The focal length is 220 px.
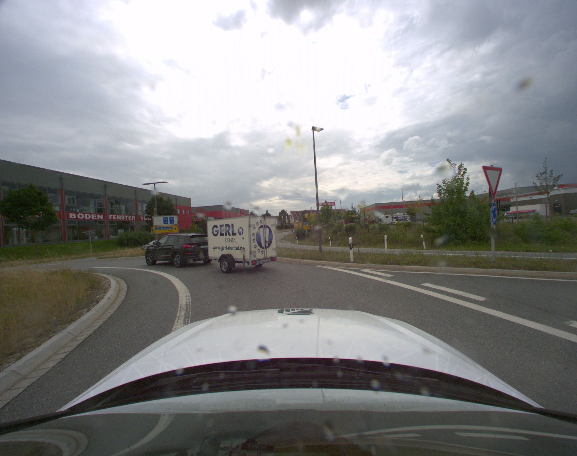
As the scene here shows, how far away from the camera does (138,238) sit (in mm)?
36551

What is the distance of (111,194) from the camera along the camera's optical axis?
4108 centimetres

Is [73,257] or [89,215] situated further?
[89,215]

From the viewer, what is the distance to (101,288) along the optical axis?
6.19 m

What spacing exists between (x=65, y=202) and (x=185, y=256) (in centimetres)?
3885

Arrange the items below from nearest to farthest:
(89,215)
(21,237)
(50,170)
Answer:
(21,237) → (50,170) → (89,215)

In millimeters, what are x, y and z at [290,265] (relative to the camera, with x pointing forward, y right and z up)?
(9186, -80, -1623)

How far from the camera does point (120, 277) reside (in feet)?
28.0

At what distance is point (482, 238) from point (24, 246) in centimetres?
5100

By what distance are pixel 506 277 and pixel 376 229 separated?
2064 cm

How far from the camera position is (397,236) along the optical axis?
21.0 m

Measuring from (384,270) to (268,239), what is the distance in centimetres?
416

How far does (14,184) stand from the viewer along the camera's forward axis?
1103 inches

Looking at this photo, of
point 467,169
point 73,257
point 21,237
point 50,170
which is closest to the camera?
point 467,169

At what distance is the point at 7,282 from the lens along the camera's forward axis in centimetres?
648

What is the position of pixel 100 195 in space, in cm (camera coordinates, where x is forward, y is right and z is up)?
(3897, -3475, 550)

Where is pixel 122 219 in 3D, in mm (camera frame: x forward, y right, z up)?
(43177, -33943, 1375)

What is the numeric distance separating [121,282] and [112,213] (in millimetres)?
49317

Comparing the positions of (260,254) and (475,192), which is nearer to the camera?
(260,254)

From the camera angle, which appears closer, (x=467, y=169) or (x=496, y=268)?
(x=496, y=268)

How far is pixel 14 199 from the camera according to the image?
77.7ft

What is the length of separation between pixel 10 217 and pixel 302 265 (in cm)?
4073

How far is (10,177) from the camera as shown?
27.7 meters
